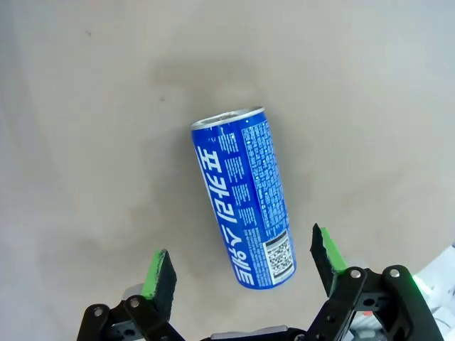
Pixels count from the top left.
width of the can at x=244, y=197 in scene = 4.9 cm
